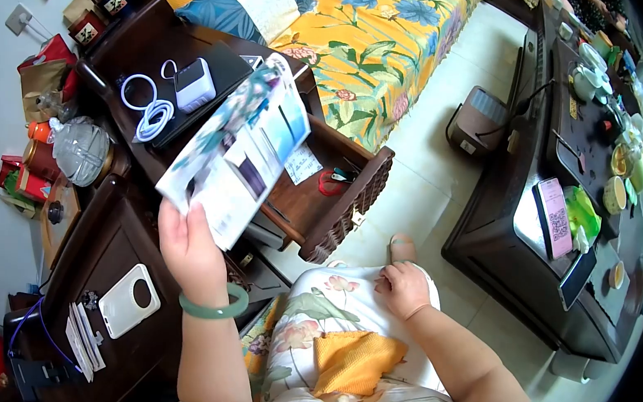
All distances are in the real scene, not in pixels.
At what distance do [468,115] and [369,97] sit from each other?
481mm

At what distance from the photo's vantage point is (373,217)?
0.927 m

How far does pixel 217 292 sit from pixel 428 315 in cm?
31.1

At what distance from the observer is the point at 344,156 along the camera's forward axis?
485 millimetres

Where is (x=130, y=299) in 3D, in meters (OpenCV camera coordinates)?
(-0.303, 0.170, 0.305)

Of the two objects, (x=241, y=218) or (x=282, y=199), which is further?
(x=282, y=199)

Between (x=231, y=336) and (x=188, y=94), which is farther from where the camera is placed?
(x=188, y=94)

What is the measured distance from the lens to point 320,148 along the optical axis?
50.0cm

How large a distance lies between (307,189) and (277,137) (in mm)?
194

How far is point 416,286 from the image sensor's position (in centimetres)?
39.6

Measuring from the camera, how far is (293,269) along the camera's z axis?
0.993 m

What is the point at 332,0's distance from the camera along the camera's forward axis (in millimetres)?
790

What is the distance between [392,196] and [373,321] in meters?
0.585

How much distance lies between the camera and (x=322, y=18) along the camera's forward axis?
760 mm

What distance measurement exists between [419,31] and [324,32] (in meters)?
0.339

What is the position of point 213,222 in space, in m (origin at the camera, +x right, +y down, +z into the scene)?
(-0.117, 0.025, 0.258)

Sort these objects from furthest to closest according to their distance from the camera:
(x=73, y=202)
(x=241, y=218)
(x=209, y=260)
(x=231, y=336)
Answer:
(x=73, y=202) > (x=241, y=218) > (x=231, y=336) > (x=209, y=260)

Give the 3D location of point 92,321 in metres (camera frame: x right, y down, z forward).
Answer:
(-0.439, 0.258, 0.304)

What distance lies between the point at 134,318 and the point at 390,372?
1.471 ft

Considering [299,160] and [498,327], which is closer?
[299,160]

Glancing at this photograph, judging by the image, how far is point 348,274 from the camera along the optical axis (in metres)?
0.486

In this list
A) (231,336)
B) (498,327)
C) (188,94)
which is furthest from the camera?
(498,327)

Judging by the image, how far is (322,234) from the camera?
1.126 feet
